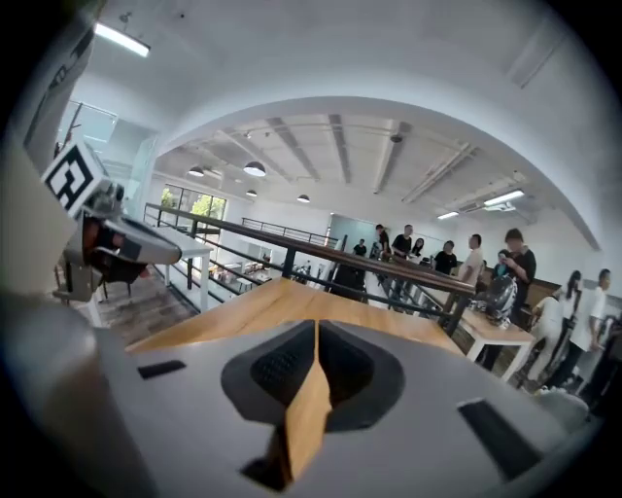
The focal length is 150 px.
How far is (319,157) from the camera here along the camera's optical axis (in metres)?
4.69

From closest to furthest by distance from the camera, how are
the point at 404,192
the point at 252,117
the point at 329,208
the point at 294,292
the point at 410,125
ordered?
the point at 294,292 → the point at 252,117 → the point at 410,125 → the point at 404,192 → the point at 329,208

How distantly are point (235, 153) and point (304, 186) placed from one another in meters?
3.32

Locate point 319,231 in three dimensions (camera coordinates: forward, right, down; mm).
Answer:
(6915, 99, -743)

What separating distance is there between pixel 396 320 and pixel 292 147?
501.6 centimetres

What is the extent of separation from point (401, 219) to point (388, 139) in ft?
12.84

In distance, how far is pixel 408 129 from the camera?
2.23 m

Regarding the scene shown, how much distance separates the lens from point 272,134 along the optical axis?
11.395ft

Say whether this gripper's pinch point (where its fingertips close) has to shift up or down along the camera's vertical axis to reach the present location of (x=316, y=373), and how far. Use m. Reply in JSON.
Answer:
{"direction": "down", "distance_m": 0.263}

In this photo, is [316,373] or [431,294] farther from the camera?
[431,294]

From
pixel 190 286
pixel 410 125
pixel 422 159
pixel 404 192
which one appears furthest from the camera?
pixel 404 192

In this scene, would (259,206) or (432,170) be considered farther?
(259,206)

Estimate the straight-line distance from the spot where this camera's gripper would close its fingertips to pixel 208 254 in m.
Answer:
1.31

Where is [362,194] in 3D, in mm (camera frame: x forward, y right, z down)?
(6082, 2020, -2320)

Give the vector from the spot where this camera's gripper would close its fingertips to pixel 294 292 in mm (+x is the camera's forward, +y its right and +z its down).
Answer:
(626, -108, 184)

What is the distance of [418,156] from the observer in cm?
292.3

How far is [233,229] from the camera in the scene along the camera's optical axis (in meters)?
1.14

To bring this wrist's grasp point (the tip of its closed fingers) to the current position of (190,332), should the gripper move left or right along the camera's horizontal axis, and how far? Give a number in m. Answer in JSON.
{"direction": "left", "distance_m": 0.337}

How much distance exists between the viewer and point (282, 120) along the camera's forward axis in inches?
115.66

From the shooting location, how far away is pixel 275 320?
0.47 metres

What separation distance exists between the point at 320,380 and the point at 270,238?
0.93 metres

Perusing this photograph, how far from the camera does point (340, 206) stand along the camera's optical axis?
6463mm

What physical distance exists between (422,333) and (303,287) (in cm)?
66.1

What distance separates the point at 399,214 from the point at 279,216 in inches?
225.22

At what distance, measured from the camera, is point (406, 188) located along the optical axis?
4815 mm

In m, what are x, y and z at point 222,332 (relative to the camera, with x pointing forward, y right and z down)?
(0.339, -0.273, 0.245)

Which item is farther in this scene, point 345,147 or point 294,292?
point 345,147
